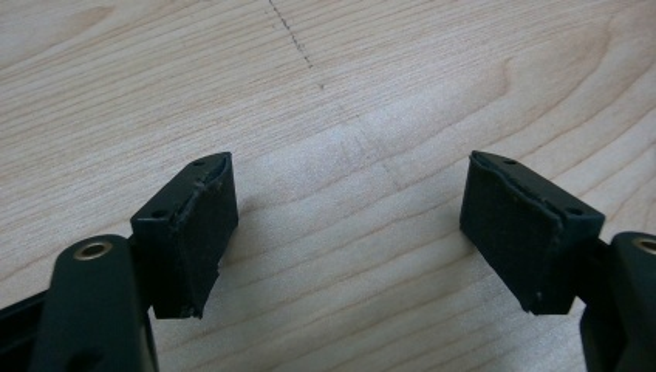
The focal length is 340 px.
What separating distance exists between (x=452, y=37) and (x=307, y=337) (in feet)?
0.401

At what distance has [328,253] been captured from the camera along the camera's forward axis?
99 millimetres

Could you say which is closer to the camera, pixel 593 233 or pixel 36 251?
pixel 593 233

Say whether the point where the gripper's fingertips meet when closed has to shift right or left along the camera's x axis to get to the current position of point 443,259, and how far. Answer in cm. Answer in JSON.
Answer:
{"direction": "right", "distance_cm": 2.9}

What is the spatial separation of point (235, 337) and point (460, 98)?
0.107 m

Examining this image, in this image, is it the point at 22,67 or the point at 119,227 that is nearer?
the point at 119,227

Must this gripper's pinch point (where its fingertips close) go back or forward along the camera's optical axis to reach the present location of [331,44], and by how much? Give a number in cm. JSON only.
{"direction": "forward", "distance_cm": 2.4}

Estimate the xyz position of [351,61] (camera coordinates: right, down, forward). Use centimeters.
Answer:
(0.9, -4.8, 12.8)

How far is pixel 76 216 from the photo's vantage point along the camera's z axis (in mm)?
102

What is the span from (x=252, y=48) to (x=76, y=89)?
0.214ft

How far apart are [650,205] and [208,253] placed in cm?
13.4

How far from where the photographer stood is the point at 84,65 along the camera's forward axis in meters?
0.125

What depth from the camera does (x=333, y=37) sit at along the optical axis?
0.133 metres

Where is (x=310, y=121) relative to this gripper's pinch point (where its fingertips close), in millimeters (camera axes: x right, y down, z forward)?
(-11, -18, 9)

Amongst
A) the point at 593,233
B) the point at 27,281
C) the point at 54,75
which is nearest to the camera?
the point at 593,233

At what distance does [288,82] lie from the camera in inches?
4.85

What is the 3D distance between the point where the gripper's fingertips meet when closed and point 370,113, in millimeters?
26

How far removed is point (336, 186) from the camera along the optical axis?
10.7 cm

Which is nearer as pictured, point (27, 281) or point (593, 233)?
point (593, 233)

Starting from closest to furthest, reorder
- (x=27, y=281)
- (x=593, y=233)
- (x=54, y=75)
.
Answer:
(x=593, y=233), (x=27, y=281), (x=54, y=75)

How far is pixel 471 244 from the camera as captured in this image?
0.101 metres

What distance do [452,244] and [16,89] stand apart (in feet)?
0.526

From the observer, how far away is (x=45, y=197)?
0.104 meters

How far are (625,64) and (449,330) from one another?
4.97 inches

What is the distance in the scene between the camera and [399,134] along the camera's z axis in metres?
0.115

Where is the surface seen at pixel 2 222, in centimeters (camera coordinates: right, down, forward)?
(-9.8, 1.1, 10.1)

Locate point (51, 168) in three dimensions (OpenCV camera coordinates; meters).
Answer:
(-0.090, -0.006, 0.108)
